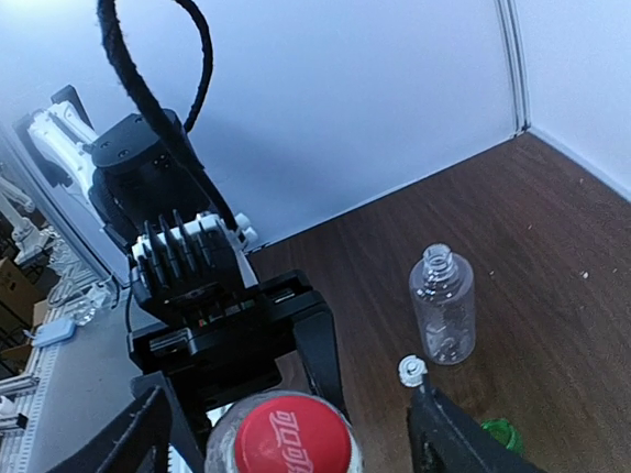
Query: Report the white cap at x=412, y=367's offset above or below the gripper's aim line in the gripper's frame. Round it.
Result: 10 in down
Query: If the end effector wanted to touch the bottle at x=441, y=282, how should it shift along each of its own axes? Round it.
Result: 6 in right; 4 in down; 8 in forward
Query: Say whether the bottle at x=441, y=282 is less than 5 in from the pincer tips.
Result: no
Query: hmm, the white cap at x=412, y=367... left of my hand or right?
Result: right
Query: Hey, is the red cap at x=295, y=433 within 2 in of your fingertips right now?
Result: yes
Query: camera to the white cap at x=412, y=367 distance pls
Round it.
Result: 16 in
